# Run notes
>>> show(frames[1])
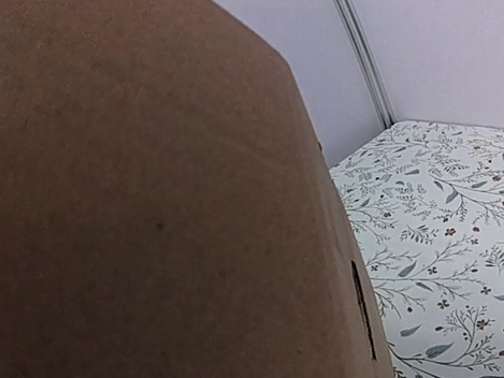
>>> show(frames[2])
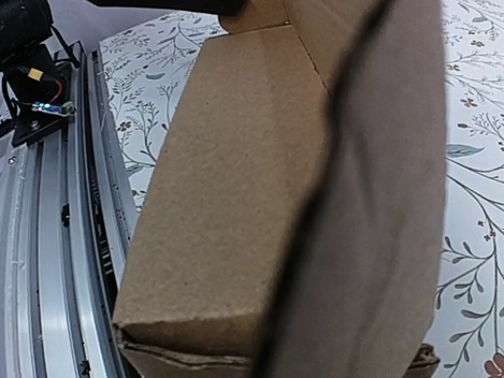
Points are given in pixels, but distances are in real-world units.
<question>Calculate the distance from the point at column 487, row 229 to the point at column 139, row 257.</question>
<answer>The vector from the point at column 487, row 229 to the point at column 139, row 257 has a length of 7.5 inches.</answer>
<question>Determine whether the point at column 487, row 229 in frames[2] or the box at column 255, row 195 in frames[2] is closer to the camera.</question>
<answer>Between the point at column 487, row 229 in frames[2] and the box at column 255, row 195 in frames[2], the one closer to the camera is the box at column 255, row 195 in frames[2].</answer>
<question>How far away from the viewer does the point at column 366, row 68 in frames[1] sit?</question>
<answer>From the lens, the point at column 366, row 68 in frames[1] is about 34.8 inches away.</answer>
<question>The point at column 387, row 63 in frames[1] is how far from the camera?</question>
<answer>Measured from the camera, the point at column 387, row 63 in frames[1] is 32.8 inches away.</answer>
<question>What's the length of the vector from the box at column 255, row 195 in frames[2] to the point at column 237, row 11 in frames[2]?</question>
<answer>The actual distance between the box at column 255, row 195 in frames[2] and the point at column 237, row 11 in frames[2] is close to 5.7 inches.</answer>
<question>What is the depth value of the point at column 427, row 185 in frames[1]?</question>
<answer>The photo places the point at column 427, row 185 in frames[1] at a depth of 23.6 inches.</answer>
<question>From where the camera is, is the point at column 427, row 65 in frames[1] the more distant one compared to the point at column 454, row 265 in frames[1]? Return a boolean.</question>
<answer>true</answer>
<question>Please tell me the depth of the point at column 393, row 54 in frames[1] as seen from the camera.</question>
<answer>The point at column 393, row 54 in frames[1] is at a depth of 31.5 inches.</answer>
